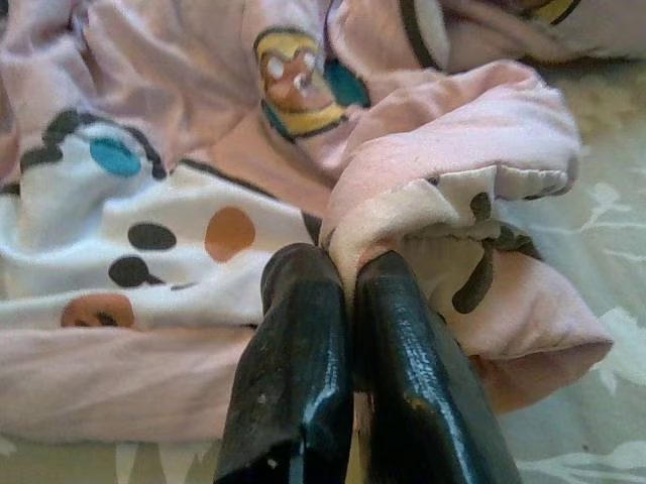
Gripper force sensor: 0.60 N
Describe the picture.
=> A dark two-fingered gripper is at a crumpled pink and white fabric with colorful printed patterns, lying on a pale floral-patterned surface.
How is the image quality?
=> The image is somewhat soft and grainy.
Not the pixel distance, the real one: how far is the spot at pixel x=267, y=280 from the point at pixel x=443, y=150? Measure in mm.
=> about 66 mm
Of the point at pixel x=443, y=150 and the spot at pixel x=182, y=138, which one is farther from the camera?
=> the spot at pixel x=182, y=138
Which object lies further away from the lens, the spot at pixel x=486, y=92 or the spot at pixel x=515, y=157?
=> the spot at pixel x=486, y=92
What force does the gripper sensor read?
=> 0.60 N
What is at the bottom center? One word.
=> Gripper
